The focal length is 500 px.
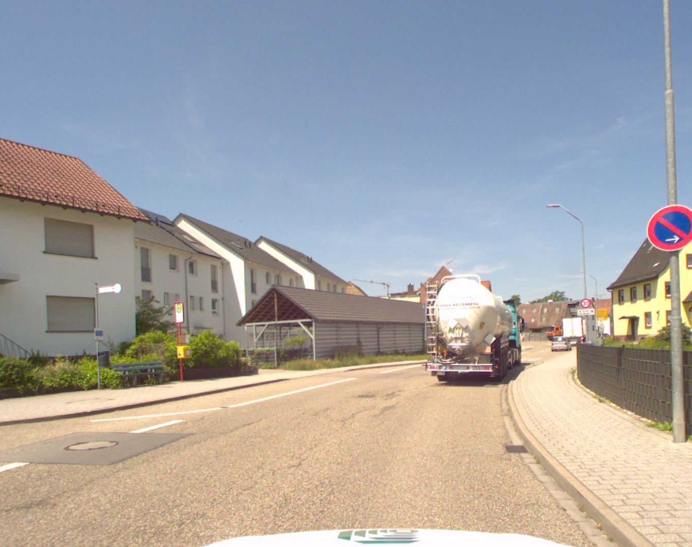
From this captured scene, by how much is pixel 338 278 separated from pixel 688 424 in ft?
180

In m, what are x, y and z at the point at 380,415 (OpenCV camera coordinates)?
(0.75, 2.98, 10.19)

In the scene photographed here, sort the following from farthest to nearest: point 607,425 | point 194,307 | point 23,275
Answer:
point 194,307 > point 23,275 > point 607,425

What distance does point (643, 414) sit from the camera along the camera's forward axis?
322 inches

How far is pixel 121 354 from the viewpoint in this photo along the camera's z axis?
1978cm

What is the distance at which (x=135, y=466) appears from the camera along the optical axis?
6.10 meters

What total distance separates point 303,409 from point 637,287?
52164mm

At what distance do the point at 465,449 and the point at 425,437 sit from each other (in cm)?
112

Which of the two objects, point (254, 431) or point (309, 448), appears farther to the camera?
point (254, 431)

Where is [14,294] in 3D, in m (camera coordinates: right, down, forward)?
(-11.14, 0.78, 17.39)

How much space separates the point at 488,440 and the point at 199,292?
34210mm

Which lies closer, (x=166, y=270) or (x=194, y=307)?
(x=166, y=270)

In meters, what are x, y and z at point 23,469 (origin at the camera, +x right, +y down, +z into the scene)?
(-3.98, 2.40, 6.09)

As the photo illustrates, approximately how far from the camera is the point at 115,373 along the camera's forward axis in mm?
16097

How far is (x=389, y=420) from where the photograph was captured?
31.2 feet

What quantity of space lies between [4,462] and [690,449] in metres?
8.74

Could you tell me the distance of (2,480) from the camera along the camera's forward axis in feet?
18.6

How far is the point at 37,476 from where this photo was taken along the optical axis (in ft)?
18.9

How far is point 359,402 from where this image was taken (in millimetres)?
12473

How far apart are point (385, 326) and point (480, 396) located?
22.6 m

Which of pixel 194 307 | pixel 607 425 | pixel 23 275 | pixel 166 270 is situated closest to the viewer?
pixel 607 425

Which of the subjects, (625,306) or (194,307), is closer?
(194,307)

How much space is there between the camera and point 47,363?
1776cm
